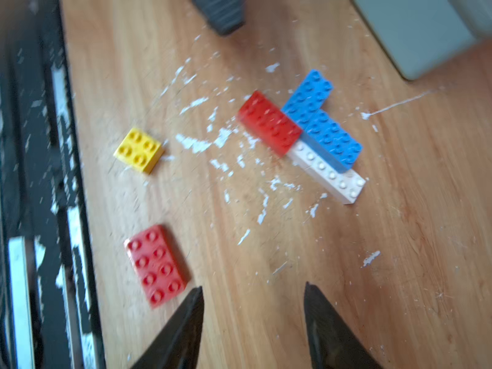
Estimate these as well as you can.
Prompt: Not the length, the width: how wide is the blue brick at (325,136)? Use centimetres.
Response: 3.9

Prompt: What does the blue brick at (325,136) measure lengthwise? Use centimetres.
Response: 6.8

